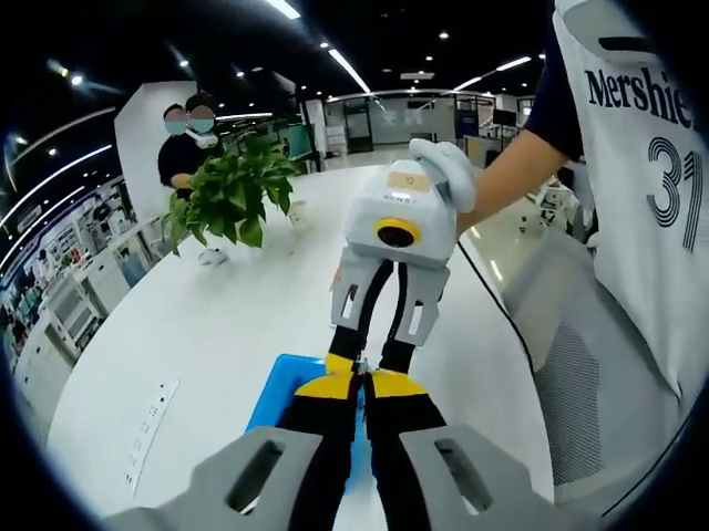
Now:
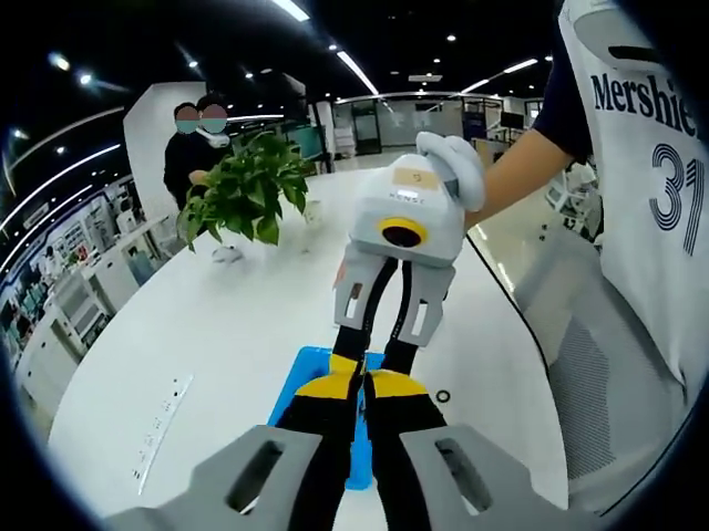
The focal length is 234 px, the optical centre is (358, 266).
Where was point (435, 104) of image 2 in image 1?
[427, 102]
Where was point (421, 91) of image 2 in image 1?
[413, 88]
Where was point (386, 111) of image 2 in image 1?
[377, 109]
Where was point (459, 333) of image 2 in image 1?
[444, 338]
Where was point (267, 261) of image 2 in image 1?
[252, 264]
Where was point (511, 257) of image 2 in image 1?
[498, 255]
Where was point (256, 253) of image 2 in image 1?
[241, 256]
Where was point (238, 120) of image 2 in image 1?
[229, 118]
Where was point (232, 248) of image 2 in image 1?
[217, 250]
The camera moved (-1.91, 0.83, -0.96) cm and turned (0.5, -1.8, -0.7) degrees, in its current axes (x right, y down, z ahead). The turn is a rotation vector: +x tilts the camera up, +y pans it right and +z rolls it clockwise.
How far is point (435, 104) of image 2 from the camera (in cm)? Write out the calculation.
Match in image 1: (427, 102)
Lens distortion: too large to triangulate
Depth by eye ≈ 498.7 cm
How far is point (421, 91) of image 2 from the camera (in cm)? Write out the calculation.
Match in image 1: (413, 88)
Lens distortion: too large to triangulate
Depth by eye ≈ 485.1 cm
